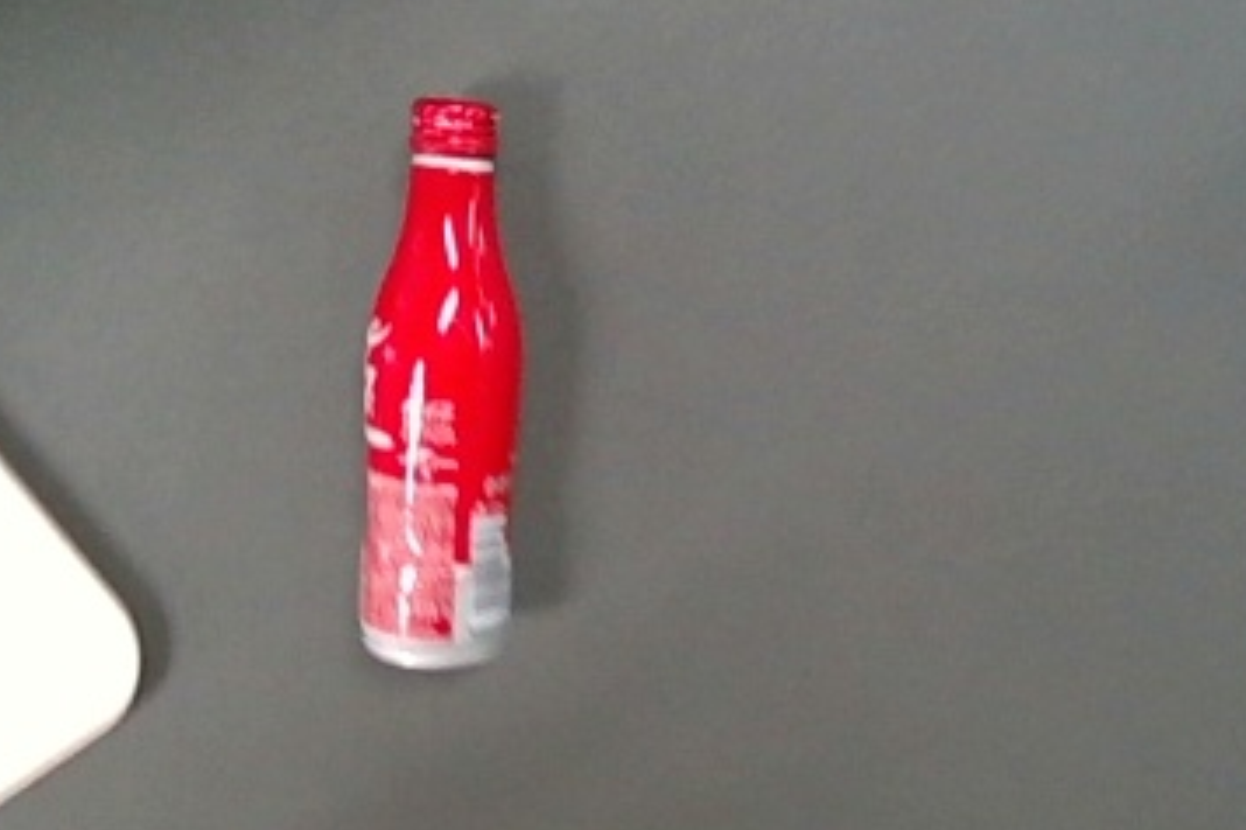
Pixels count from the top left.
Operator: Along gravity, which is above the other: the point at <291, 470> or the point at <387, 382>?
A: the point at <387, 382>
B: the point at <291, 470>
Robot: A
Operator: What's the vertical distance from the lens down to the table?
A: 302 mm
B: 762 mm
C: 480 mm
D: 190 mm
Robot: C
